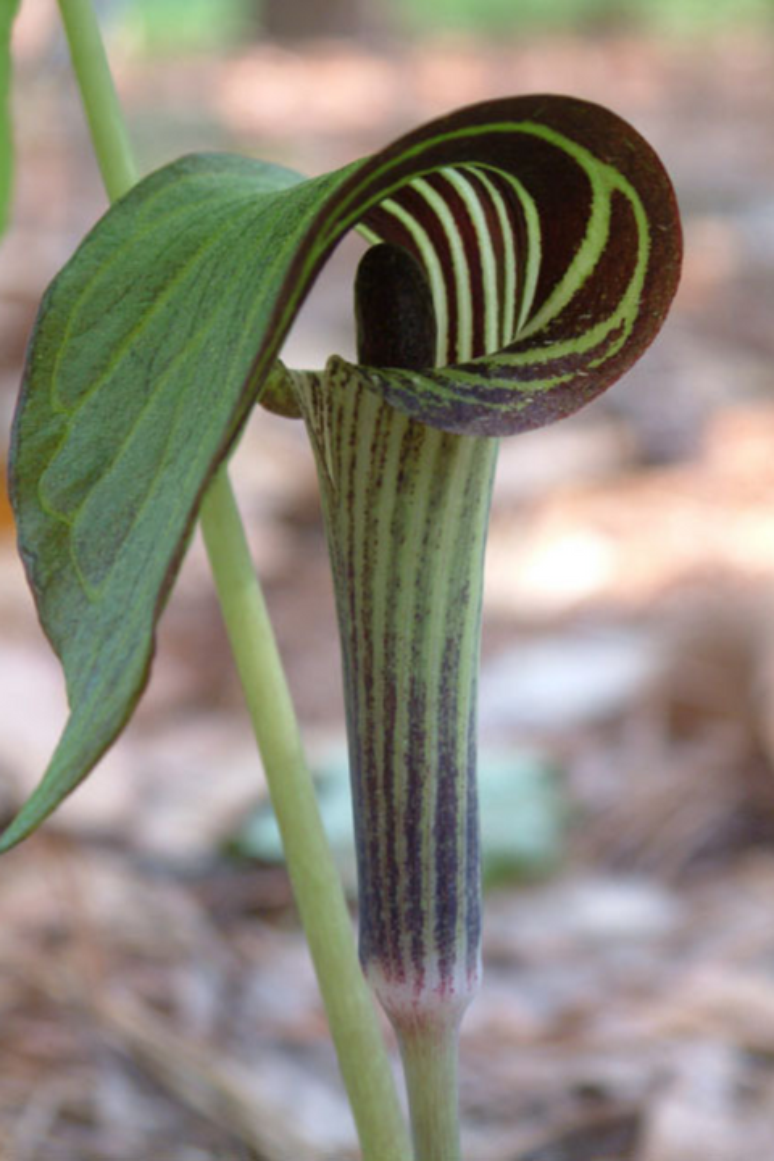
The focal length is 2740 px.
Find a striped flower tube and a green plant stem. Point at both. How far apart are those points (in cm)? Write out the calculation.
Striped flower tube: pixel (421, 468), depth ≈ 29.0 cm
Green plant stem: pixel (432, 1089), depth ≈ 31.1 cm
Difference in the image plane ≈ 7.0 cm
Depth difference = 31.1 − 29.0 = 2.1 cm
Straight-line distance = √(difference in the image plane² + depth difference²) = √(7.0² + 2.1²) = 7.3 cm
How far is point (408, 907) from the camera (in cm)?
30.3
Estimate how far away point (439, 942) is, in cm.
30.5
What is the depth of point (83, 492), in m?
0.274
